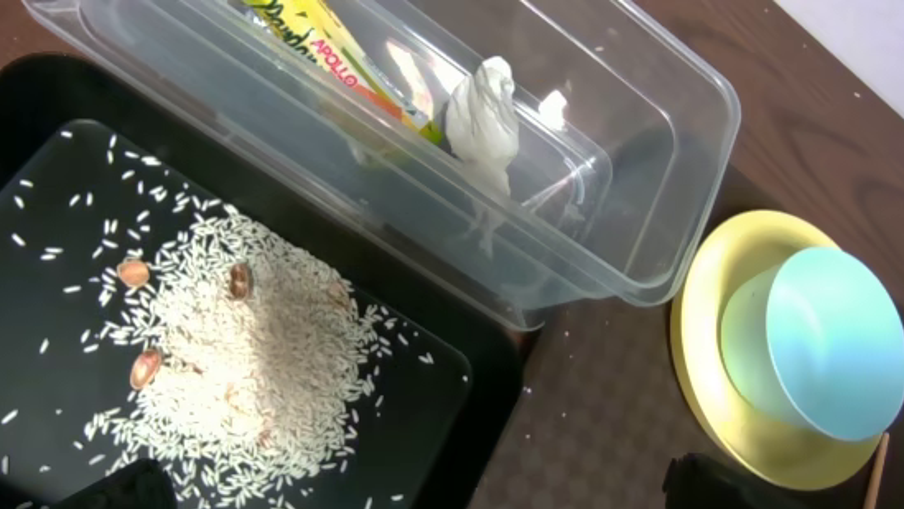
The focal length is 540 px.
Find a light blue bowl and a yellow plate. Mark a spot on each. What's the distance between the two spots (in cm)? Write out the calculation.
Light blue bowl: pixel (812, 336), depth ≈ 37.2 cm
Yellow plate: pixel (801, 460), depth ≈ 35.7 cm
Difference in the image plane ≈ 8.5 cm
Depth difference = 37.2 - 35.7 = 1.5 cm
Total distance = √(difference in the image plane² + depth difference²) = √(8.5² + 1.5²) = 8.6 cm
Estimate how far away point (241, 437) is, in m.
0.262
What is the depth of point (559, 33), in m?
0.297
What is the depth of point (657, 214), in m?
0.271
